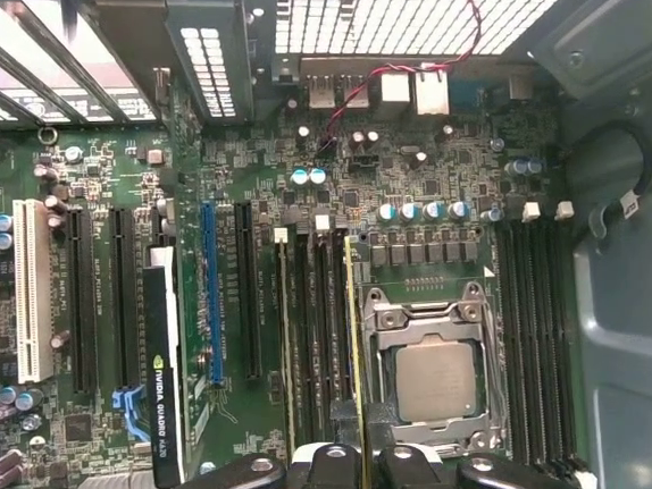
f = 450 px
far object point (185, 288) vs point (573, 452): Point (573, 452)
depth reading for point (617, 279): 23.4 centimeters
closer: point (25, 386) or point (453, 162): Point (25, 386)
range to point (252, 369): 22.6 centimeters
point (573, 452) to point (453, 162) straight line: 17.6 centimeters
true distance point (252, 369) to point (25, 386): 10.9 centimeters
